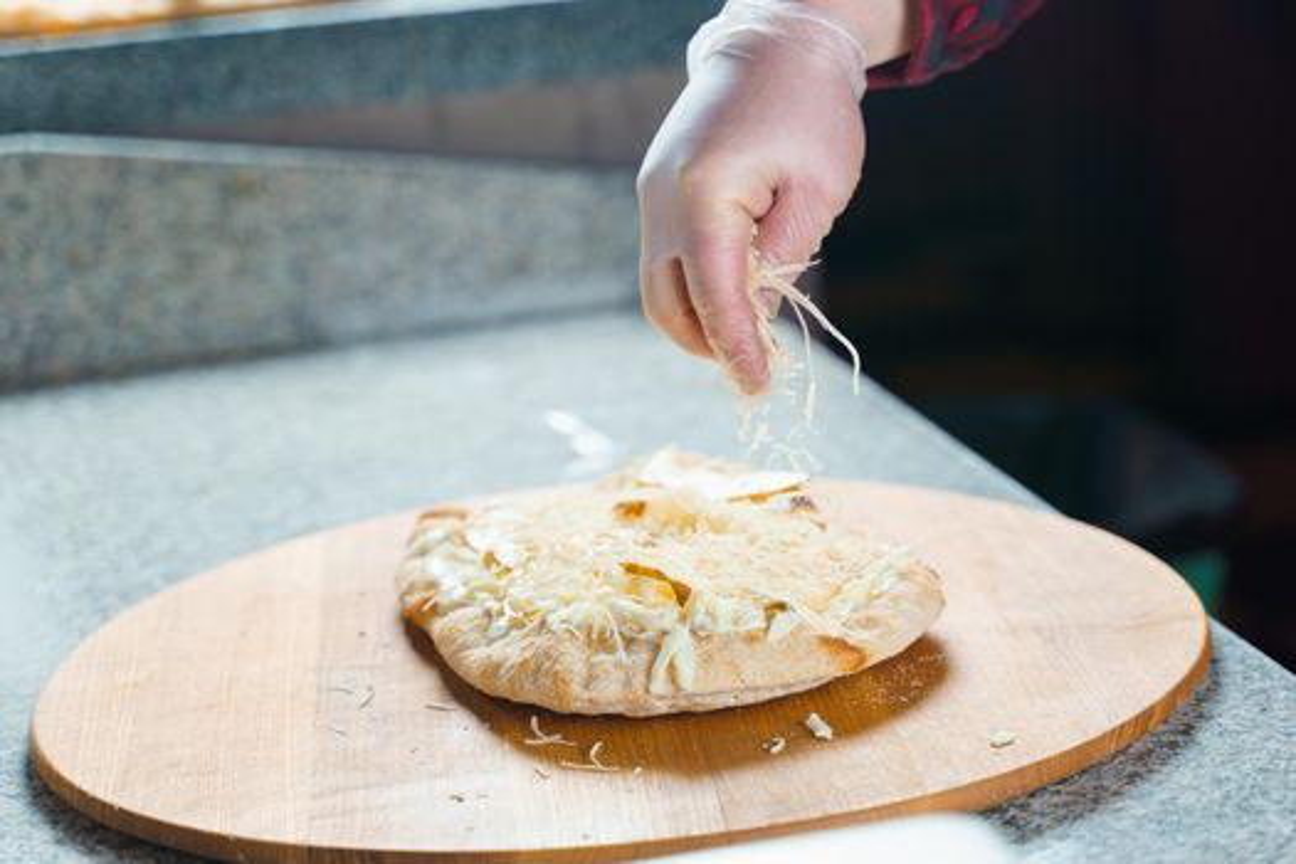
[request] Give the depth of the flatbread near column 660, row 593 relative to the camera. (in meters)
[reply] Depth: 1.03 m.
[request] Give the depth of the spot at column 1030, row 559 relative to the camera. (in meters)
[reply] Depth: 1.12 m.
[request] Give the depth of the spot at column 381, row 450 relative to the camera. (in meters)
[reply] Depth: 1.40 m.
[request] Give the depth of the spot at column 801, row 726 relative to the camera. (in meters)
[reply] Depth: 0.98 m.
[request] Give the depth of the spot at column 198, row 531 relative to the camera. (in meters)
[reply] Depth: 1.28 m.
[request] what is distance between the spot at column 801, row 726 and the flatbread near column 660, row 593
(in meters)
[reply] About 0.08 m apart.
[request] So how far is the spot at column 198, row 531 from the spot at column 1030, row 559, in meters?
[reply] 0.41 m
